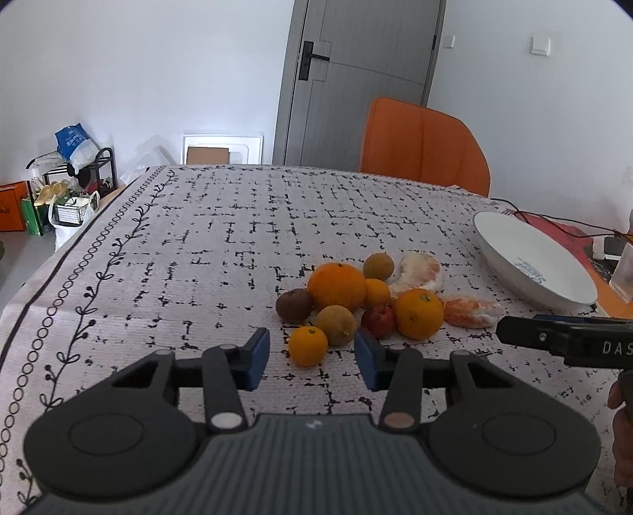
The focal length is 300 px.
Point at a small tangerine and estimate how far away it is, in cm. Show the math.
Location: (307, 346)
Edges: (288, 349), (327, 344)
Span in pixels = sqrt((327 - 288)^2 + (349 - 344)^2) = 39 px
Physical span: about 2.4 cm
Distance = focal length * physical span / span in pixels = 300 * 2.4 / 39 = 18.5 cm
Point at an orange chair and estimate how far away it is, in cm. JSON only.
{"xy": [423, 147], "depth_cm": 79.0}
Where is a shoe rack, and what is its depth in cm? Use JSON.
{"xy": [69, 170], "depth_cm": 121.3}
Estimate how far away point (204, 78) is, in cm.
128.4
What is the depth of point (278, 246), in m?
0.272
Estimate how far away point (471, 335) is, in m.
0.217
